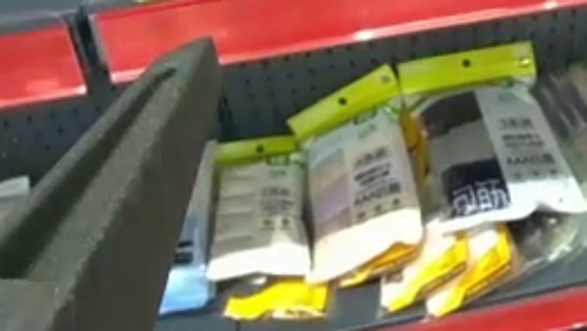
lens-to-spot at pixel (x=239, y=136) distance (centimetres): 88.5
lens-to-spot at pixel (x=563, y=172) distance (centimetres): 70.7
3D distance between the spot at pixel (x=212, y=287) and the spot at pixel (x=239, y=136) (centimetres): 19.0
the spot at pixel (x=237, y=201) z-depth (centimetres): 79.8
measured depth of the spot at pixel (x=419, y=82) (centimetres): 80.2
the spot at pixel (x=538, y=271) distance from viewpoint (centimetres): 72.3
